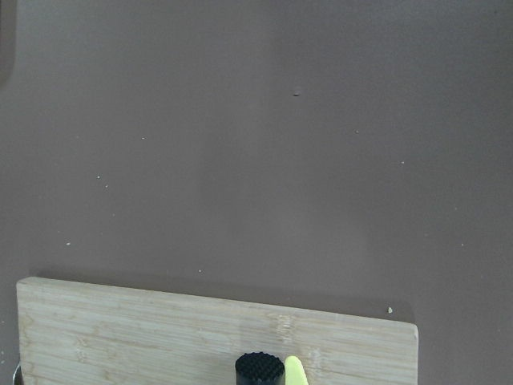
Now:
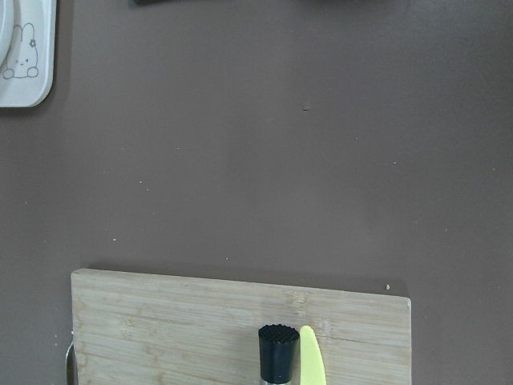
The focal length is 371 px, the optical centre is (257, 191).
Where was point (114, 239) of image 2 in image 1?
[67, 243]
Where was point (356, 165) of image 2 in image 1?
[355, 164]
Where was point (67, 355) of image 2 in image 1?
[15, 376]
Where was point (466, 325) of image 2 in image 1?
[481, 357]
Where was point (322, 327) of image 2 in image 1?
[311, 357]
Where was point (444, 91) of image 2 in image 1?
[466, 76]
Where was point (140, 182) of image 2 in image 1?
[98, 177]
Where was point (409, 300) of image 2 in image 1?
[415, 328]
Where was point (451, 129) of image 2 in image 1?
[473, 123]
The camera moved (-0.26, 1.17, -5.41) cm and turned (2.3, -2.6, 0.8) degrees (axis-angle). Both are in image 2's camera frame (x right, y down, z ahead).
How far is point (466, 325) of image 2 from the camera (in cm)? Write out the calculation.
Same point in image 1: (481, 357)
Lens distortion: small
Without the rotation = (481, 357) rotated by (-2.3, 2.6, -0.8) degrees = (512, 377)
Shift in y = 377 - 325 = 52 px
Pixels from centre = 377 - 191 = 186 px
Depth = (focal length * move down - pixels from centre * move ahead) / shift = (371 * 1.17 - 186 * (-5.41)) / 52 = (434.07 - (-1006.26)) / 52 = 1440.33 / 52 = 27.7 cm
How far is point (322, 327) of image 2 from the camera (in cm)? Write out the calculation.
Same point in image 1: (311, 357)
Lens distortion: small
Without the rotation = (311, 357) rotated by (-2.3, 2.6, -0.8) degrees = (332, 376)
Shift in y = 376 - 327 = 49 px
Pixels from centre = 376 - 191 = 185 px
Depth = (focal length * move down - pixels from centre * move ahead) / shift = (371 * 1.17 - 185 * (-5.41)) / 49 = (434.07 - (-1000.85)) / 49 = 1434.92 / 49 = 29.3 cm
